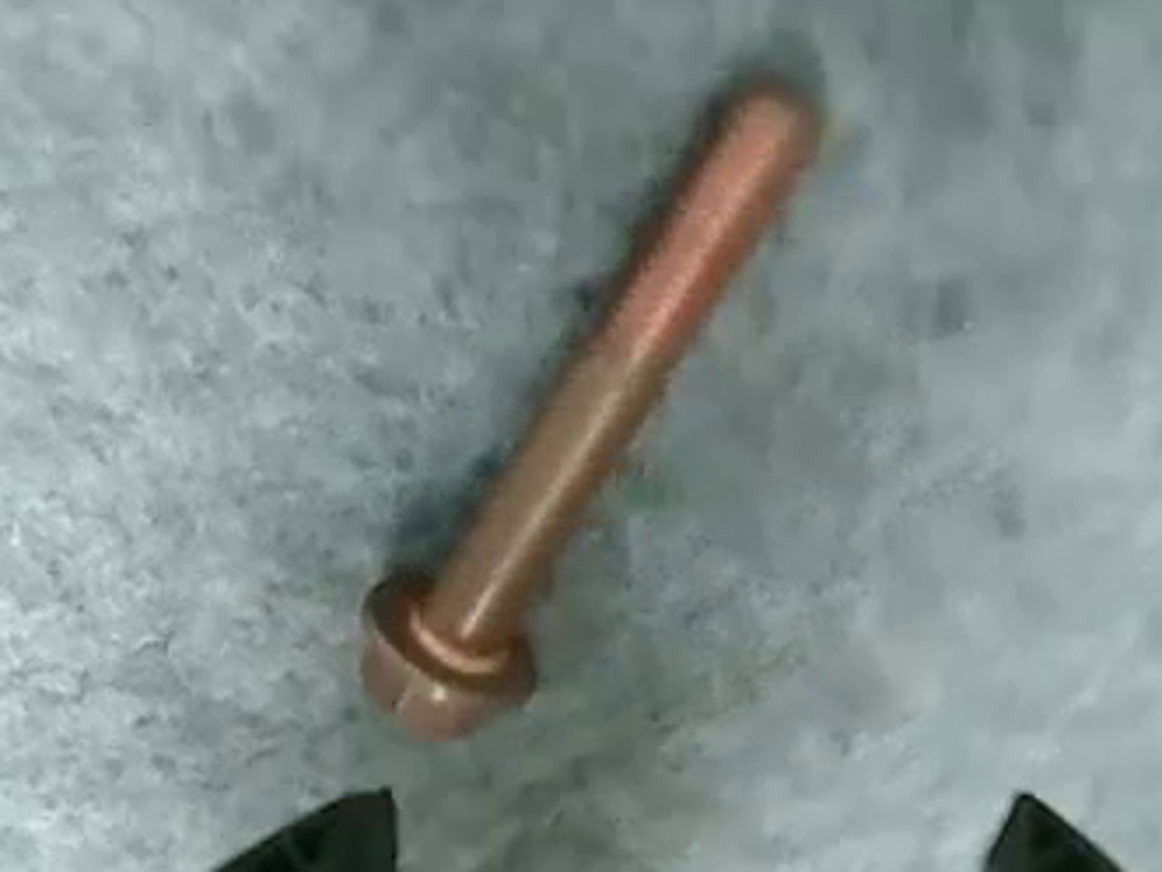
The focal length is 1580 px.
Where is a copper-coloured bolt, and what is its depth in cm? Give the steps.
Position in the image: (446, 642)
Edges: (407, 725), (733, 102)
Span in the image = √((733 - 407)² + (725 - 102)²) = 703 px
Real span ≈ 7.3 cm
Distance from the camera = focal length × real span / span in the image = 1580 × 7.3 / 703 = 16.4 cm
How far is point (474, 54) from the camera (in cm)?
14.3
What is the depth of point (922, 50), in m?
0.142
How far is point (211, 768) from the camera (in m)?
0.195
